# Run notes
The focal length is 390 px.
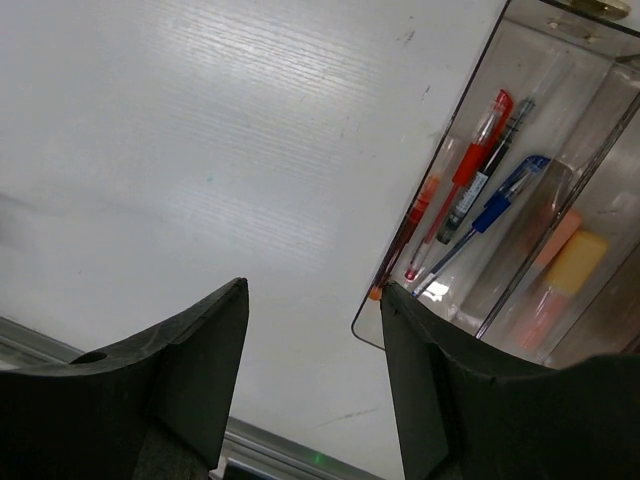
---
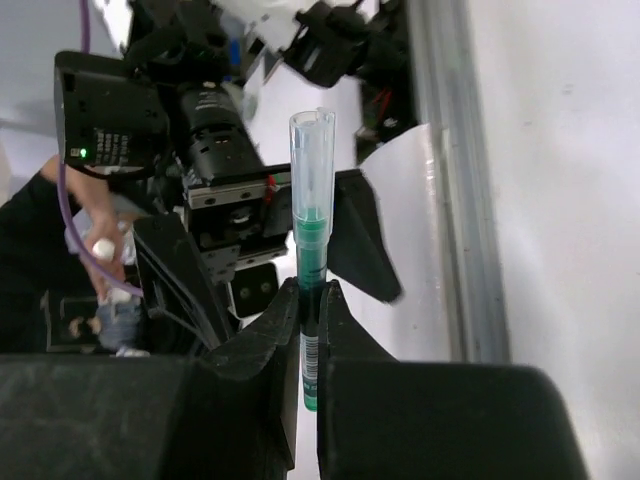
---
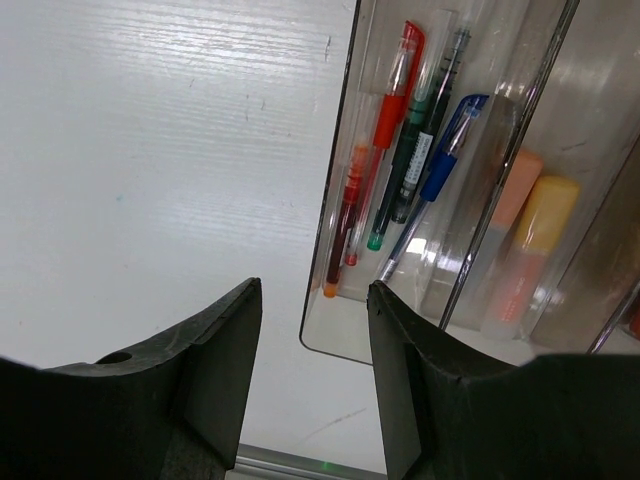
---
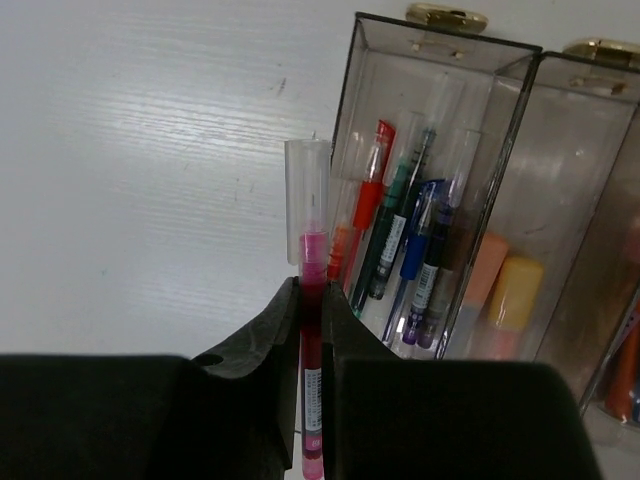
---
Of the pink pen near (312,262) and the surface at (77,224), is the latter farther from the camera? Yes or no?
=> Yes
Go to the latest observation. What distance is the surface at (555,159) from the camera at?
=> I'd say 229 mm.
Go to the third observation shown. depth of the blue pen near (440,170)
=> Its depth is about 225 mm.
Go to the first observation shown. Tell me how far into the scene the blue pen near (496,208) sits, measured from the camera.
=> It's 274 mm away.
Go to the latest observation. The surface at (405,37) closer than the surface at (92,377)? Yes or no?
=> No
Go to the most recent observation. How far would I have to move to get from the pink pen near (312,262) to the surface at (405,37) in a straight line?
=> Looks like 121 mm.
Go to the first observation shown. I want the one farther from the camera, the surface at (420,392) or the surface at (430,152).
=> That's the surface at (430,152).
